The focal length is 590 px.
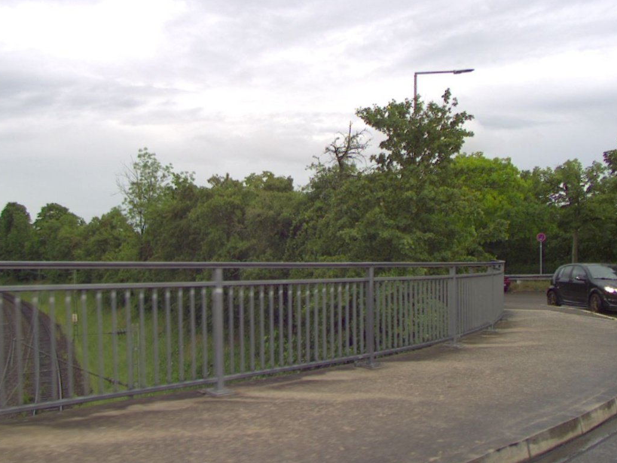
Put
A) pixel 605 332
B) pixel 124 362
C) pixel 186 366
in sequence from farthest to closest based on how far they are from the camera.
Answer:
pixel 124 362
pixel 186 366
pixel 605 332

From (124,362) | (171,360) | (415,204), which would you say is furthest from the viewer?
(124,362)

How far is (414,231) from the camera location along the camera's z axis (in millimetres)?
15433

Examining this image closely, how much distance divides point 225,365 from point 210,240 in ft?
20.8

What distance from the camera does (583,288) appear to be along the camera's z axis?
62.6 feet

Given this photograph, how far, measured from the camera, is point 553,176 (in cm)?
3335

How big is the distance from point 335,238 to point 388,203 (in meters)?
1.65

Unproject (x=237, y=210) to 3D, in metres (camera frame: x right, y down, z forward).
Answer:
(-3.52, -0.98, 28.72)

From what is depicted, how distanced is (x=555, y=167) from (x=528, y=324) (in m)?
23.5

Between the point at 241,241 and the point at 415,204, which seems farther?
the point at 241,241

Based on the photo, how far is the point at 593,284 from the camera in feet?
59.9

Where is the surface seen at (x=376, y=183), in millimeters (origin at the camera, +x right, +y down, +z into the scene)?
(1748, -1233, 16333)

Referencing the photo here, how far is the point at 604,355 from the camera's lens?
8.65m

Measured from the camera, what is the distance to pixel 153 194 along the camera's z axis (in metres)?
51.4

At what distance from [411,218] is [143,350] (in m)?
28.2

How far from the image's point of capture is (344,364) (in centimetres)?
1666

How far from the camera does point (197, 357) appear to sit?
32084 millimetres

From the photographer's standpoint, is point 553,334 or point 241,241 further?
point 241,241

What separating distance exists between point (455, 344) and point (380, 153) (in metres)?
8.17

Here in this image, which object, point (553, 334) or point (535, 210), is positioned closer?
point (553, 334)

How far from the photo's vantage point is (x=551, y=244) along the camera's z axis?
40.4 m

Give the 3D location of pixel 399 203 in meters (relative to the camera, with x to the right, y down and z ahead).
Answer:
(2.33, -0.70, 16.25)

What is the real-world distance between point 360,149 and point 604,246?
22436 millimetres
